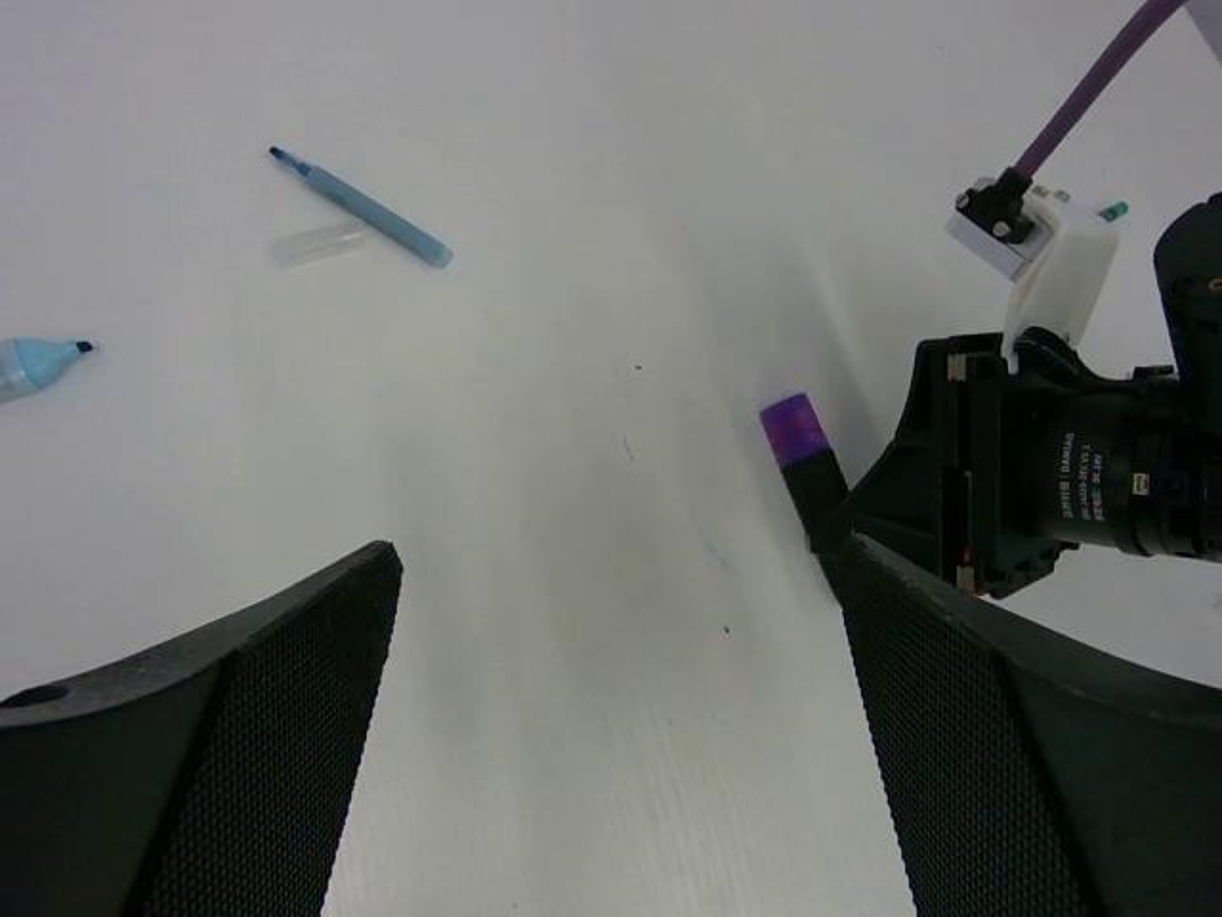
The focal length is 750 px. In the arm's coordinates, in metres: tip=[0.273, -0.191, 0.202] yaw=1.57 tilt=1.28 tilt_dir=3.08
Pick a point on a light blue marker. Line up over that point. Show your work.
Light blue marker: pixel (37, 365)
Going straight down, the gripper lands at: (520, 670)
Error right in the image ≈ -0.209 m
Error up in the image ≈ 0.116 m
Image right, in the arm's axes = (cos(yaw), sin(yaw)) = (cos(1.57), sin(1.57)) = (0.001, 1.000)
Image up, in the arm's axes = (-sin(yaw), cos(yaw)) = (-1.000, 0.001)
Move = error right × image right + error up × image up = -0.209 × (0.001, 1.000) + 0.116 × (-1.000, 0.001) = (-0.116, -0.209) m
New position = tip + move = (0.273, -0.191) + (-0.116, -0.209) = (0.157, -0.400) m
Length of the move = √((-0.116)² + (-0.209)²) = 0.239 m
Lined up to begin with (within 0.02 m)? 0.239 ≥ 0.02, so no
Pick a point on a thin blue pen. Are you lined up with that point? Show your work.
Thin blue pen: pixel (358, 201)
Going straight down, the gripper lands at: (520, 670)
Error right in the image ≈ -0.094 m
Error up in the image ≈ 0.223 m
Image right, in the arm's axes = (cos(yaw), sin(yaw)) = (cos(1.57), sin(1.57)) = (0.001, 1.000)
Image up, in the arm's axes = (-sin(yaw), cos(yaw)) = (-1.000, 0.001)
Move = error right × image right + error up × image up = -0.094 × (0.001, 1.000) + 0.223 × (-1.000, 0.001) = (-0.223, -0.094) m
New position = tip + move = (0.273, -0.191) + (-0.223, -0.094) = (0.050, -0.285) m
Length of the move = √((-0.223)² + (-0.094)²) = 0.242 m
Lined up (within 0.02 m)? 0.242 ≥ 0.02, so no
